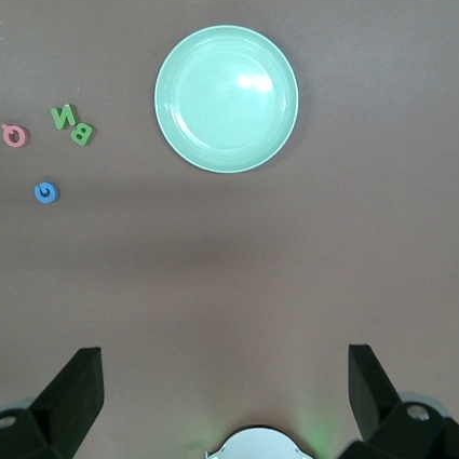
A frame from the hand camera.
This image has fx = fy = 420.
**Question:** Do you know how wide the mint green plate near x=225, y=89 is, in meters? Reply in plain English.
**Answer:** The real width of the mint green plate near x=225, y=89 is roughly 0.196 meters.

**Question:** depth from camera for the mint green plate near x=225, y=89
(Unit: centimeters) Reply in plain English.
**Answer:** The mint green plate near x=225, y=89 appears at a camera distance of 59.0 centimeters.

